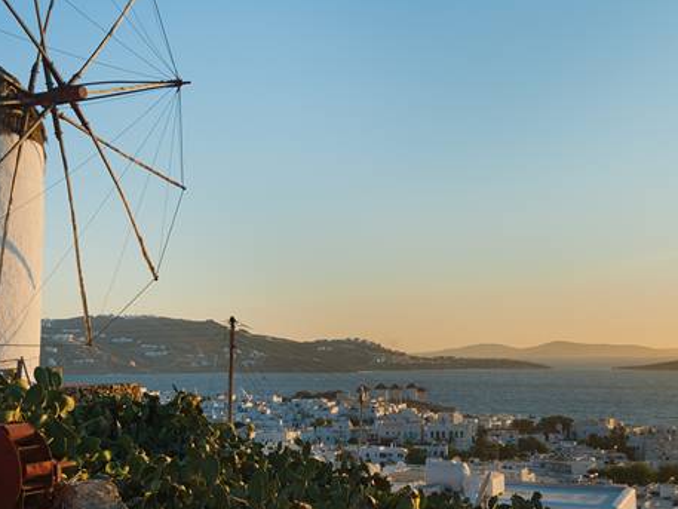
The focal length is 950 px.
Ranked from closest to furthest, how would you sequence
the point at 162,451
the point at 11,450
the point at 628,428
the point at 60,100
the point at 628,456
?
1. the point at 11,450
2. the point at 162,451
3. the point at 60,100
4. the point at 628,456
5. the point at 628,428

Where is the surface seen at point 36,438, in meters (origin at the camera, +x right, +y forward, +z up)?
(-1.78, 5.56, -1.08)

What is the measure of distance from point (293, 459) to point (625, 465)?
37209mm

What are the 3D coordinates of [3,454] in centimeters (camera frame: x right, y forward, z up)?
(-182, 513, -108)

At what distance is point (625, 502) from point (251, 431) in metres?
11.8

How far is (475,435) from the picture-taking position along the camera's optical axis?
62412 mm

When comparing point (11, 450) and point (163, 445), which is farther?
point (163, 445)

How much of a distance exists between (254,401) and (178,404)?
66897 millimetres

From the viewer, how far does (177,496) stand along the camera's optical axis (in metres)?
7.57

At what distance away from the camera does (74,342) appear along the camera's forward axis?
58.7 feet

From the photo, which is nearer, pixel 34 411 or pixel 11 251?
pixel 34 411

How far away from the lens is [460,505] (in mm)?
11450

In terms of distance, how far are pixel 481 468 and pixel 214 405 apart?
59.8 feet

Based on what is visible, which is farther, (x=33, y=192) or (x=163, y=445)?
(x=33, y=192)

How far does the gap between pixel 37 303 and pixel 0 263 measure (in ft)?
3.21

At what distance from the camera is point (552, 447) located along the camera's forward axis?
58.0m

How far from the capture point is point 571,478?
33101 mm

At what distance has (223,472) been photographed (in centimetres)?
862

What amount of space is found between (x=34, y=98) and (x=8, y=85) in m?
0.62

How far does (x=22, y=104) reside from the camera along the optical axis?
13.4 meters

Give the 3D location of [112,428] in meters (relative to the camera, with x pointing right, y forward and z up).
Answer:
(-2.27, 9.47, -1.73)

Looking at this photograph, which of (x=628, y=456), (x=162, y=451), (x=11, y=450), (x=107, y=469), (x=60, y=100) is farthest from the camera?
(x=628, y=456)

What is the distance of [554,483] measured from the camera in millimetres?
26073
